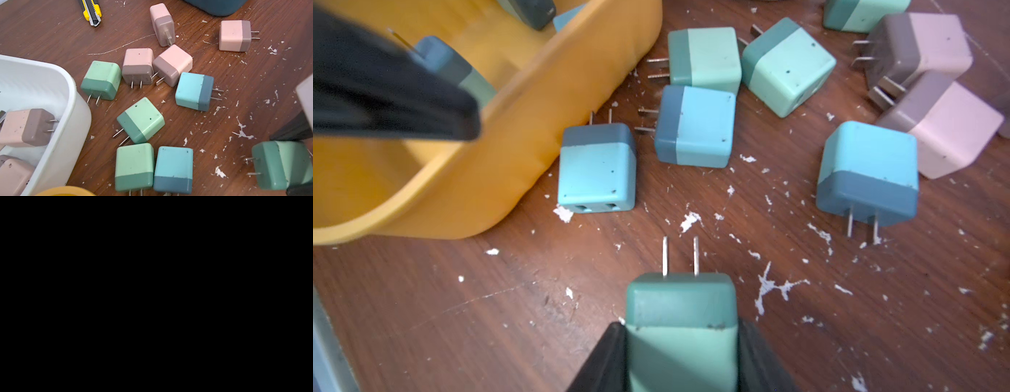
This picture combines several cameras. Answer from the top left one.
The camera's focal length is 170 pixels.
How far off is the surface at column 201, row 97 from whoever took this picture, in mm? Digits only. 217
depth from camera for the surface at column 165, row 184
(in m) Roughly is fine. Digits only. 0.18
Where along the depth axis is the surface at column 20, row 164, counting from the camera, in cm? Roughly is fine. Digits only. 22
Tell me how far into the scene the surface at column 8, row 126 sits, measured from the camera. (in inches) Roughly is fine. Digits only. 10
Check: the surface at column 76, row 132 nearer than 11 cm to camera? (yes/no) No
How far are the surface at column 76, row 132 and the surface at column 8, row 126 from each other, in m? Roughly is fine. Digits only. 0.09
